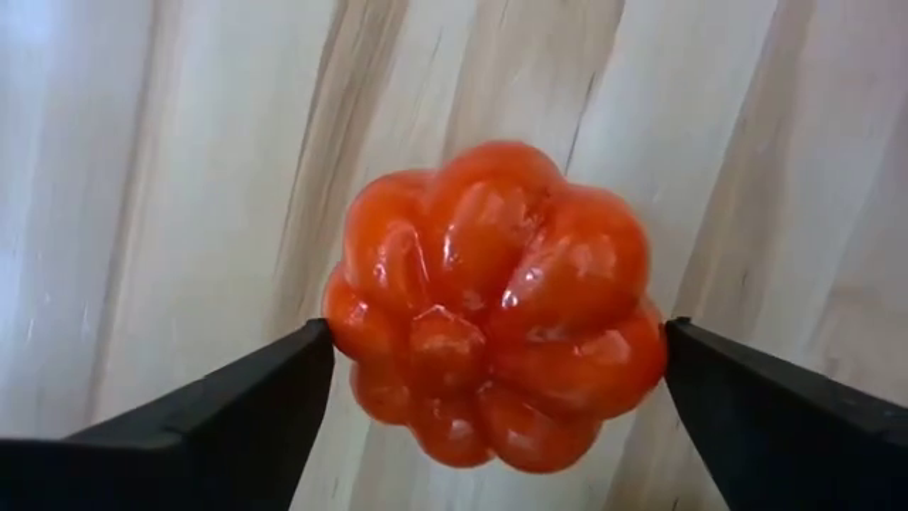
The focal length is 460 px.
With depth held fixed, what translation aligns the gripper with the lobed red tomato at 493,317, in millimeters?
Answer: Left 3 mm, up 14 mm.
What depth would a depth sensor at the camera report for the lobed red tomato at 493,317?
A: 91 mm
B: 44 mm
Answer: A: 91 mm
